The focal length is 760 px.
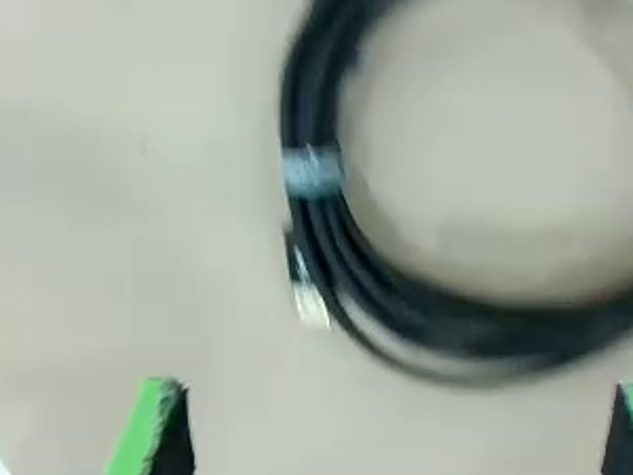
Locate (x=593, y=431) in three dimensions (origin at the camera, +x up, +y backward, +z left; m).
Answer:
(-0.067, -0.243, -0.093)

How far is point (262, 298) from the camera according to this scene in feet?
0.84

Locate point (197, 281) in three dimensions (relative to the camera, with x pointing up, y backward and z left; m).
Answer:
(-0.015, -0.260, 0.041)

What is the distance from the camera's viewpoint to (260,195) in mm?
246

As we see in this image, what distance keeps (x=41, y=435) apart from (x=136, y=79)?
0.15m

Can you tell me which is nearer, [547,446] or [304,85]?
[304,85]

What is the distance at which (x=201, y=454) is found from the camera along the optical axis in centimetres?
28.0

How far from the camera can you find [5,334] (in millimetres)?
288

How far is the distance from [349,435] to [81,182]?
0.13 metres

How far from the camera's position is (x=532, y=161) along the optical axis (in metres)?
0.22

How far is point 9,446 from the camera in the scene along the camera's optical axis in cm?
30.4

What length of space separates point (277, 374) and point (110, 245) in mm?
74

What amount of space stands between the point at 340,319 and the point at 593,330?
79 mm

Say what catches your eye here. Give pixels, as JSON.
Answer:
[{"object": "cable", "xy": [528, 106]}]

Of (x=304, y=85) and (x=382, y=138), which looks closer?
(x=304, y=85)

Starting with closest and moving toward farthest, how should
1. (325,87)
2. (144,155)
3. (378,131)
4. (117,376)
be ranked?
(325,87) < (378,131) < (144,155) < (117,376)

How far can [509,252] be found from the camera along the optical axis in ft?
0.76

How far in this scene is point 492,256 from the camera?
23.4 centimetres
